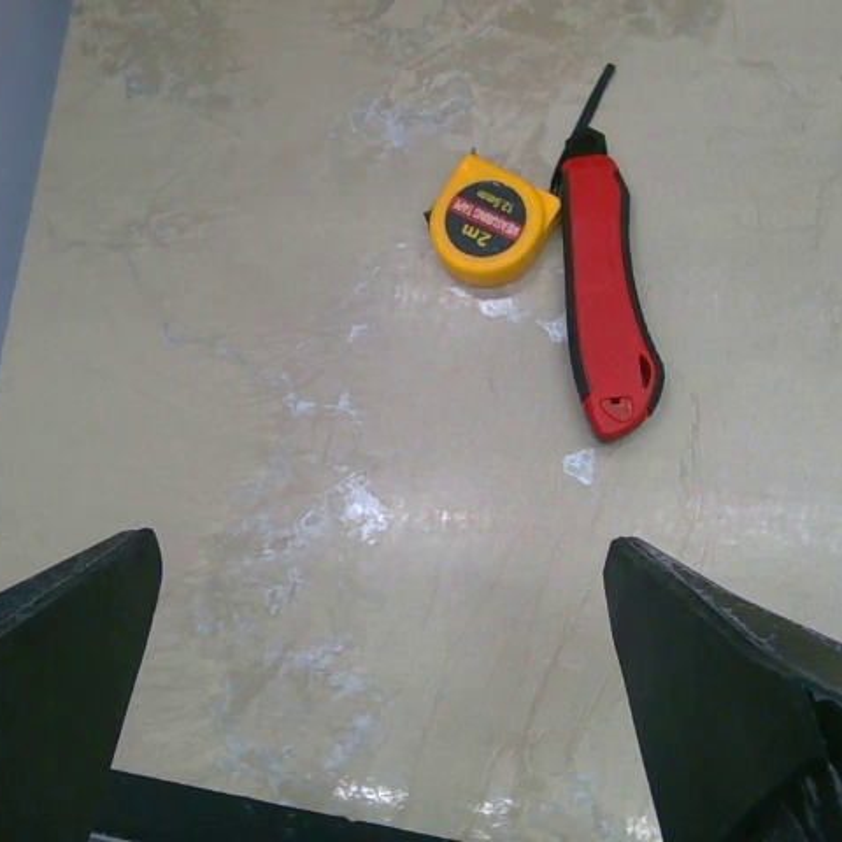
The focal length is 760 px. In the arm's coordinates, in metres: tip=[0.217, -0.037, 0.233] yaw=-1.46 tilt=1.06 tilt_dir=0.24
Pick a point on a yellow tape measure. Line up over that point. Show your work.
Yellow tape measure: at (493, 218)
Where the gripper would land: (500, 568)
Offset right in the image ≈ 0.002 m
Offset up in the image ≈ 0.169 m
Image right, in the arm's axes = (cos(yaw), sin(yaw)) = (cos(-1.46), sin(-1.46)) = (0.111, -0.994)
Image up, in the arm's axes = (-sin(yaw), cos(yaw)) = (0.994, 0.111)
Move = offset right × image right + offset up × image up = 0.002 × (0.111, -0.994) + 0.169 × (0.994, 0.111) = (0.168, 0.017) m
Goal = tip + move = (0.217, -0.037) + (0.168, 0.017) = (0.385, -0.020) m
Distance to move = √(0.168² + 0.017²) = 0.169 m
Lined up before the move (within 0.02 m)? 0.169 ≥ 0.02, so no
